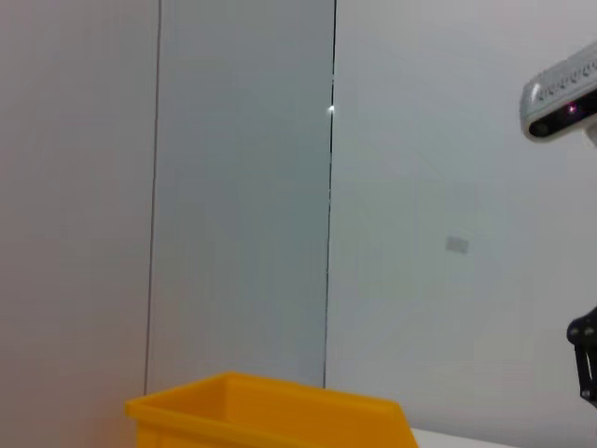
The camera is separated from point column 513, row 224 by 79.6 cm.
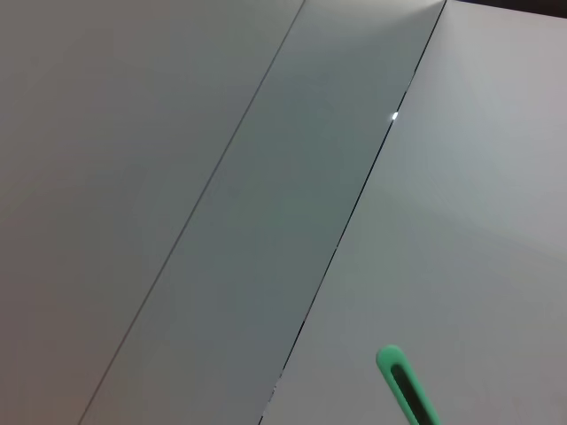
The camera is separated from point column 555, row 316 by 79.4 cm.
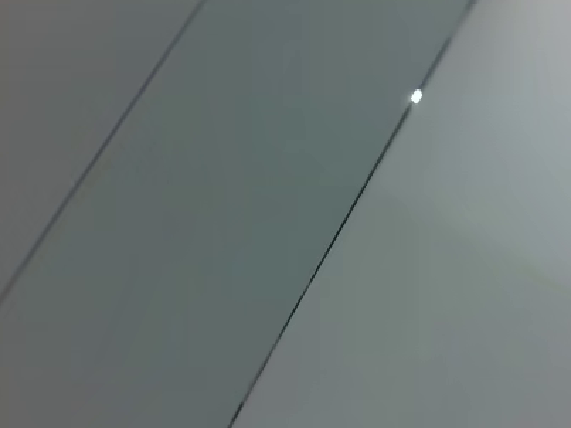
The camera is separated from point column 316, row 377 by 85.5 cm.
